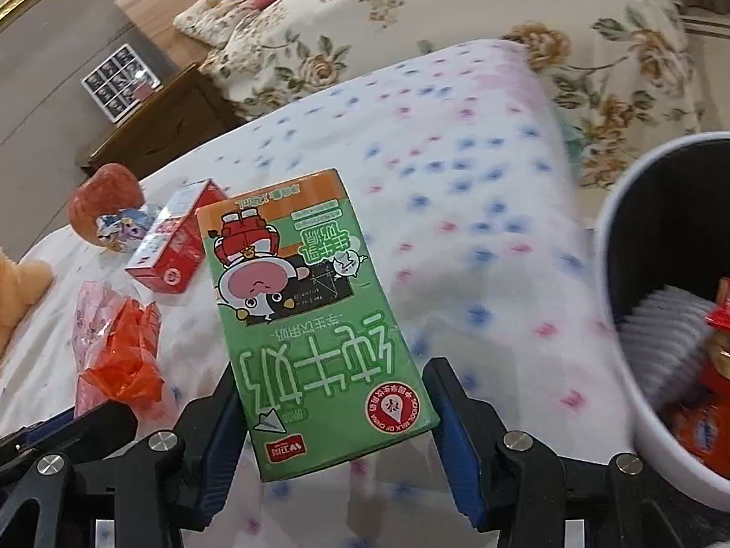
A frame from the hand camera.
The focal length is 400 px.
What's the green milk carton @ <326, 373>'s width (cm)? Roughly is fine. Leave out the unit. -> 4
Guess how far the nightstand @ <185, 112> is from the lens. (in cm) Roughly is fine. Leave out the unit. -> 129
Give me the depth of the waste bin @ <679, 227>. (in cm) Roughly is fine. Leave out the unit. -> 18
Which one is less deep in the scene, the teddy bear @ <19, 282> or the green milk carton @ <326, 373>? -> green milk carton
